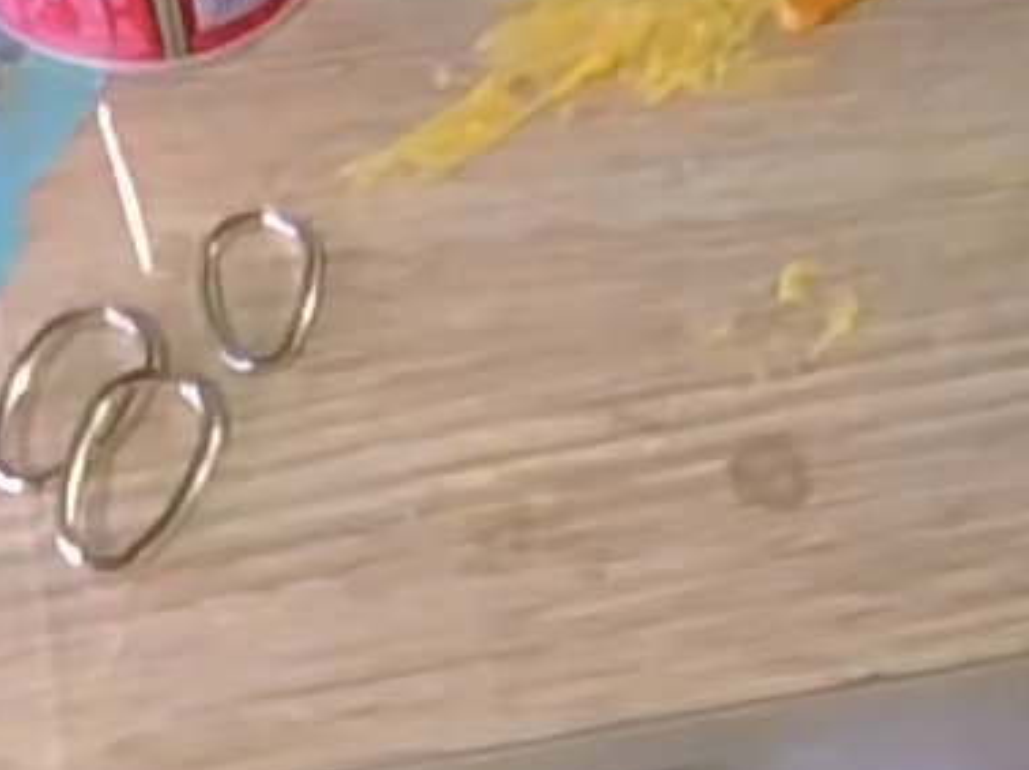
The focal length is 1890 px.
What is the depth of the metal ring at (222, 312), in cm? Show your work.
Edges: (262, 207), (262, 376)
Real size ≈ 2.6 cm
Size in pixels = 376 − 207 = 169 px
Distance from the camera = focal length × real size ÷ size in pixels = 1890 × 2.6 ÷ 169 = 29.1 cm
